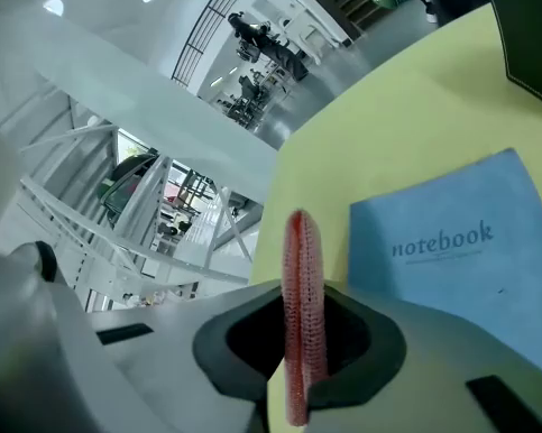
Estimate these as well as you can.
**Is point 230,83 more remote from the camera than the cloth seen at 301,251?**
yes

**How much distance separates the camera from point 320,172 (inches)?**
roughly 9.2 inches

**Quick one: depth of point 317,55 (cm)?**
roughly 176.5 centimeters

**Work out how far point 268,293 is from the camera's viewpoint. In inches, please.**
roughly 3.4 inches

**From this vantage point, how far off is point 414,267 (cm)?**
roughly 8.8 centimeters

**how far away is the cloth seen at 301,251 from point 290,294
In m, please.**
roughly 0.023 meters

